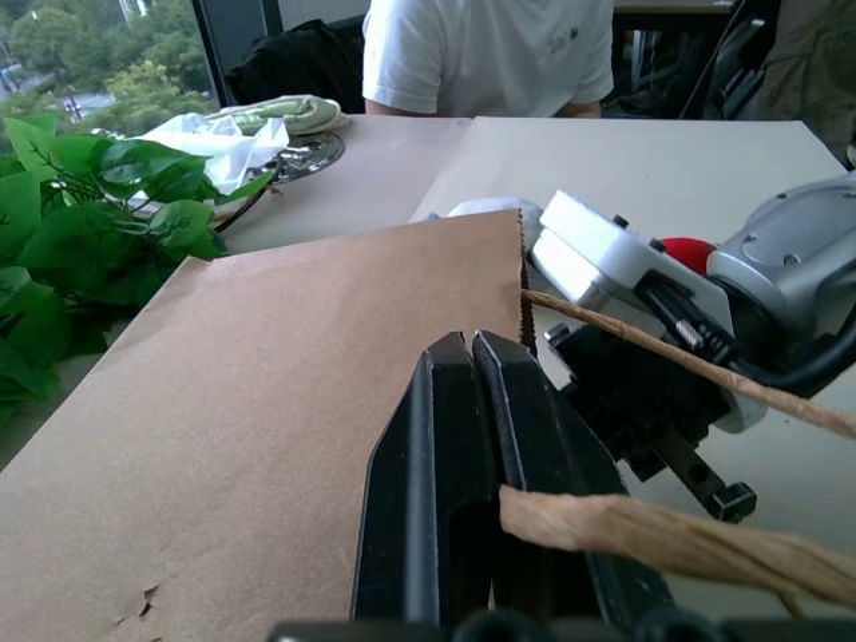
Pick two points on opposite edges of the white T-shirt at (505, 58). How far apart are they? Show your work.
Real span ≈ 42.8 cm
Opposite edges: (364, 58), (610, 58)
Span in the image = 610 − 364 = 246 px
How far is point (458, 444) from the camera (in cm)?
6.4
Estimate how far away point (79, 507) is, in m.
0.13
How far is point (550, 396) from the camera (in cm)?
7.1
